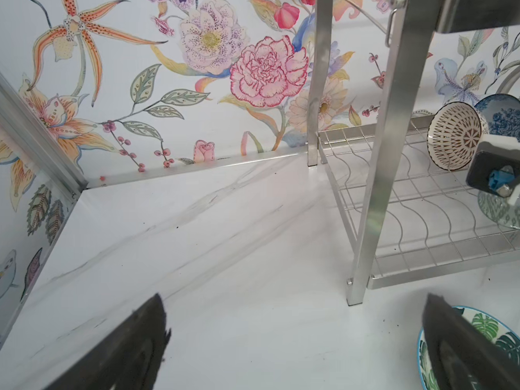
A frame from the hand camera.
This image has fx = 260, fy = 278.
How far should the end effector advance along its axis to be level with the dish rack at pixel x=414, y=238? The forward distance from the fingertips along the tool axis to the dish rack is 26.5 cm.
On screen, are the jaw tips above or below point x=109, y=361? In the picture, the jaw tips are above point x=109, y=361.
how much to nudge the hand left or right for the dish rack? The side offset from the fingertips to the dish rack works out to 19.7 cm right.
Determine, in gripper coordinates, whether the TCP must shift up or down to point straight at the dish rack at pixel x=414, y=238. To aim directly at the dish rack at pixel x=414, y=238, the end effector must shift, in its own frame, down.
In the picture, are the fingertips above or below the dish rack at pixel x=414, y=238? In the picture, the fingertips are below the dish rack at pixel x=414, y=238.
